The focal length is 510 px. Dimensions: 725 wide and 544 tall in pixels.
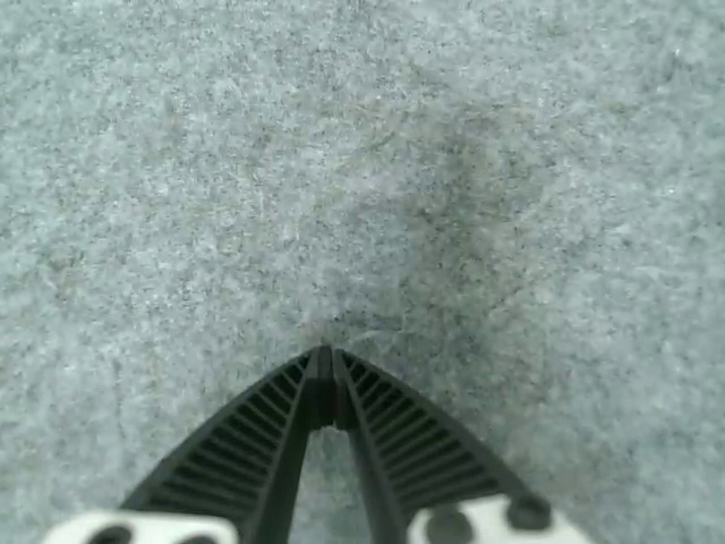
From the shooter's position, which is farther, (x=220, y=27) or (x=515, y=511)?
(x=220, y=27)

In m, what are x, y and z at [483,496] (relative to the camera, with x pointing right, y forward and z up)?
(0.021, 0.083, -0.037)

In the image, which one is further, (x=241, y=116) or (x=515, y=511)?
(x=241, y=116)

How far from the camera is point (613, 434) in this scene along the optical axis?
146mm

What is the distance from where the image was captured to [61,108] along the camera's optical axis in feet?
0.513

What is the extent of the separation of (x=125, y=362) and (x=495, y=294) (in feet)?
0.356

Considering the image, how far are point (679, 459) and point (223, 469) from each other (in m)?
0.129

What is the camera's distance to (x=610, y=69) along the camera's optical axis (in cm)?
15.6

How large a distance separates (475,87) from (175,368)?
121mm

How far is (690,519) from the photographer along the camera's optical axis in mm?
145

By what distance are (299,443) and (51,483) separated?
0.279 ft

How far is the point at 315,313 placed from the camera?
0.151 m

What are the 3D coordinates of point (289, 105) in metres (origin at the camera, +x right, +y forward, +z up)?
(-0.019, 0.156, 0.049)

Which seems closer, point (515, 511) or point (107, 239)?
point (515, 511)

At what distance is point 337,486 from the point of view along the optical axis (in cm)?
14.9

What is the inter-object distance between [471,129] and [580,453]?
0.098 m

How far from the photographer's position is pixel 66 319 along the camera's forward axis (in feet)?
0.492

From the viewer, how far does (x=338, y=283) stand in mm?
152

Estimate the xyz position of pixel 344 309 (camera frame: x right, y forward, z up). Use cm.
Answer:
(-0.2, 15.1, -1.3)

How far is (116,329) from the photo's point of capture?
15.0cm
